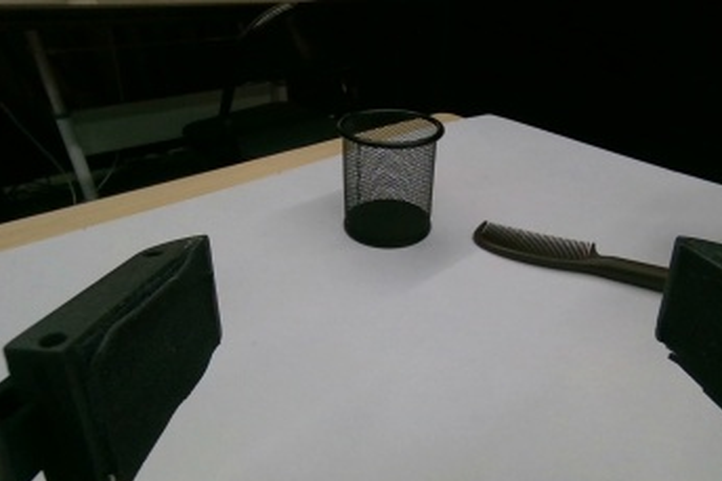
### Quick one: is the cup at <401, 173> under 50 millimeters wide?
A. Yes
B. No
B

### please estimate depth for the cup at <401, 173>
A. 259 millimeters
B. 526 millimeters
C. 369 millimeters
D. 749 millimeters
C

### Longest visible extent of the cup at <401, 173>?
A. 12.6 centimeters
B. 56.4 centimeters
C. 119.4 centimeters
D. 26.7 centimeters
A

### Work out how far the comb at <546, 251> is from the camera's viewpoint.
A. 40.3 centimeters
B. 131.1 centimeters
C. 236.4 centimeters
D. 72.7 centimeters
A

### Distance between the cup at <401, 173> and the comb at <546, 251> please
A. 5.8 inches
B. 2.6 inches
A

